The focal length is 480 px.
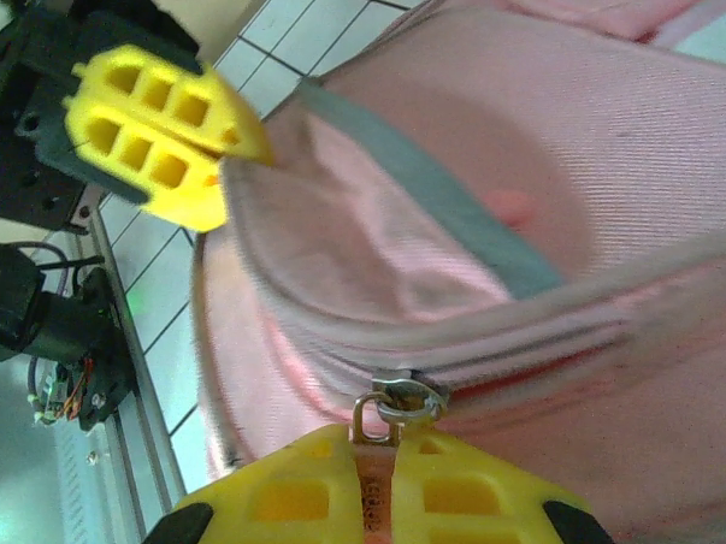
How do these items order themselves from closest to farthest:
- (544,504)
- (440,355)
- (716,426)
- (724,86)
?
(544,504) < (440,355) < (716,426) < (724,86)

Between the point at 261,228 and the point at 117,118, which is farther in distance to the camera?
the point at 117,118

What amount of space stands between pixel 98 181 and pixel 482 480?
0.474 feet

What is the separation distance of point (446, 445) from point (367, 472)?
0.014m

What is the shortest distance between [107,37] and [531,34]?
0.528ft

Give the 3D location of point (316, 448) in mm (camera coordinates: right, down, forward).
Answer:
(-8, 30, 80)

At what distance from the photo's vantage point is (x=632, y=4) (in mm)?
190

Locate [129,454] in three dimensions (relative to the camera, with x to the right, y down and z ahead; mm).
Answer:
(-195, 152, 393)

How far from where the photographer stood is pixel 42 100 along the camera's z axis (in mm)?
154

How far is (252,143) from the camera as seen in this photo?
157 millimetres

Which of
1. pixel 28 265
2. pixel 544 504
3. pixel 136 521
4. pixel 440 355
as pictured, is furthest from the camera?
pixel 28 265

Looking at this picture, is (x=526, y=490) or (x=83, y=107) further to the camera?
(x=83, y=107)

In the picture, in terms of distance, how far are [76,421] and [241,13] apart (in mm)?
565

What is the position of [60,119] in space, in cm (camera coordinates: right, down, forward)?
(-9.7, -4.9, 15.2)

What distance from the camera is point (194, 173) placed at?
0.156 metres

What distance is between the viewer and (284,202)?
0.134 metres

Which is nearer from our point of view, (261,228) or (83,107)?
(261,228)

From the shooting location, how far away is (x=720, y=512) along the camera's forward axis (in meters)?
0.112

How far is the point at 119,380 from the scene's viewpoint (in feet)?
1.400

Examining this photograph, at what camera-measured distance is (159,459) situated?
368mm

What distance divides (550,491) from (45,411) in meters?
0.552

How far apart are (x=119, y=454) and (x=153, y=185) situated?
33.7cm

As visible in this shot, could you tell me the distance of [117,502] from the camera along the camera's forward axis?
376 millimetres
